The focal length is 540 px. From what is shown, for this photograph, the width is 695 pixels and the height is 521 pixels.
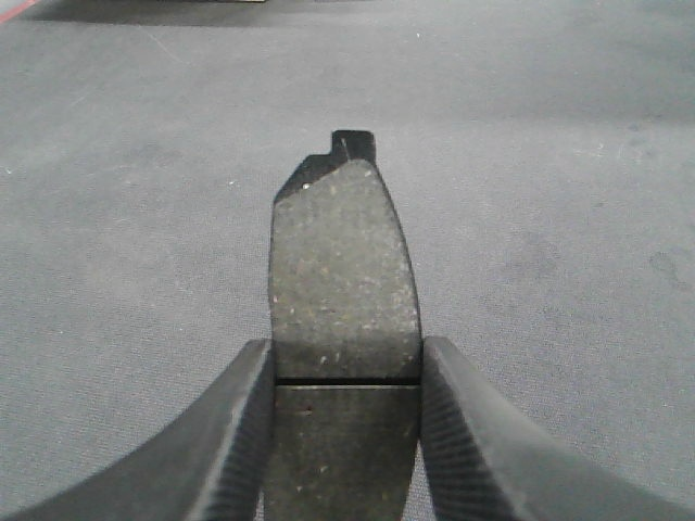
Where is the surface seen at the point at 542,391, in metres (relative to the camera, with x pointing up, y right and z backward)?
(-0.100, 0.131, -0.363)

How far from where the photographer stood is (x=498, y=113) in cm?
63.1

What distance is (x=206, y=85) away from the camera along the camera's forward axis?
744mm

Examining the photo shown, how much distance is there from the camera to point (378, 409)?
0.392 ft

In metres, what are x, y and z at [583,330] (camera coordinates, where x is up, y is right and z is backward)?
(-0.064, 0.173, -0.397)

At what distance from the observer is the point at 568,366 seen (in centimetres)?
37.6

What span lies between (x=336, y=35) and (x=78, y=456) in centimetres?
68.5

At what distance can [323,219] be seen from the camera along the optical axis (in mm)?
118

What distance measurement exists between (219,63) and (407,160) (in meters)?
0.376

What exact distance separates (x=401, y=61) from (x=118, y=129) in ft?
1.264

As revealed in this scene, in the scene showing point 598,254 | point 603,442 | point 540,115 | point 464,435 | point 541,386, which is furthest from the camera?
point 540,115

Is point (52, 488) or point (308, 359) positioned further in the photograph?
point (52, 488)

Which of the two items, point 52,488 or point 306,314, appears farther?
point 52,488

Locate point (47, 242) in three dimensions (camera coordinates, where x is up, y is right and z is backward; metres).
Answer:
(0.000, -0.289, -0.524)

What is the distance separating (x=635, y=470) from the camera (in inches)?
12.64

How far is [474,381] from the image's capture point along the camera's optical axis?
0.101 meters

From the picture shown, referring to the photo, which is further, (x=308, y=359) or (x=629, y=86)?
(x=629, y=86)

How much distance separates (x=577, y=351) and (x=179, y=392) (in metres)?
0.284

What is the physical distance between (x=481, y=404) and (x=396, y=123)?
568 mm

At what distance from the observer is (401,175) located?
0.556 meters

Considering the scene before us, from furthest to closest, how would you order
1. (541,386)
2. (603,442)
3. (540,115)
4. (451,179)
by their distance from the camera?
(540,115)
(451,179)
(541,386)
(603,442)

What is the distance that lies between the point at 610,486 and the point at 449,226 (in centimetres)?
42.5

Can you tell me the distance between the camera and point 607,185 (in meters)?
0.518
